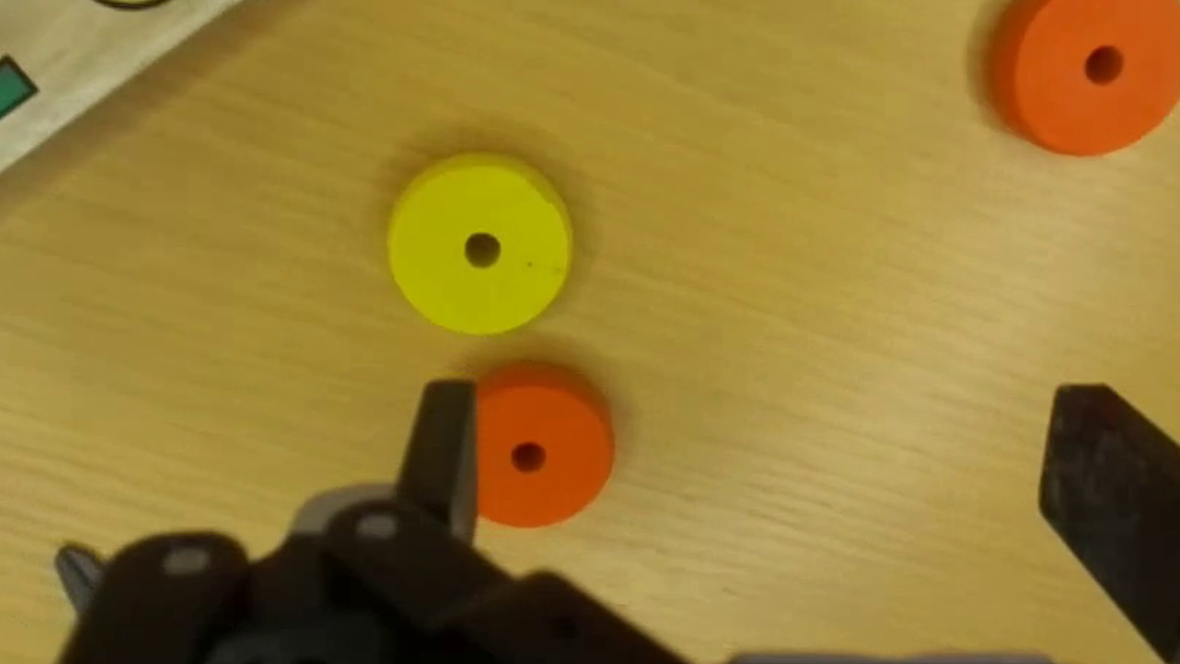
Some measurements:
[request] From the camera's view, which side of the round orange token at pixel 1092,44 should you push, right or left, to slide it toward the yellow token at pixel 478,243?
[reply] right
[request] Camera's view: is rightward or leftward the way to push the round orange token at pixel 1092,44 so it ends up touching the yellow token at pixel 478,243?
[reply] leftward
